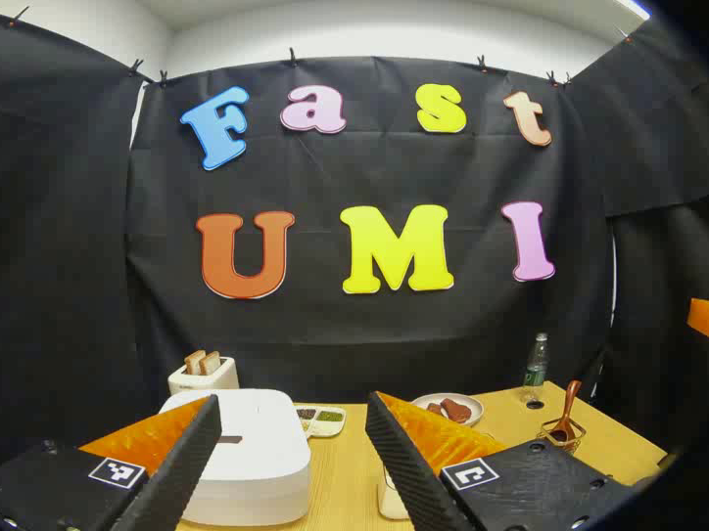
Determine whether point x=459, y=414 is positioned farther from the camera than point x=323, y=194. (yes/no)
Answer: No
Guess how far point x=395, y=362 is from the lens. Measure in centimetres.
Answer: 94.5
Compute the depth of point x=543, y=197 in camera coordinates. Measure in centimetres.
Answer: 94.4
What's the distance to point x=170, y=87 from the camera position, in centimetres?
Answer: 92.1
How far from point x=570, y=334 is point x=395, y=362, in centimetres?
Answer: 62.1
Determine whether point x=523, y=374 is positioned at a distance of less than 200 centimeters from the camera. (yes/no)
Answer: Yes
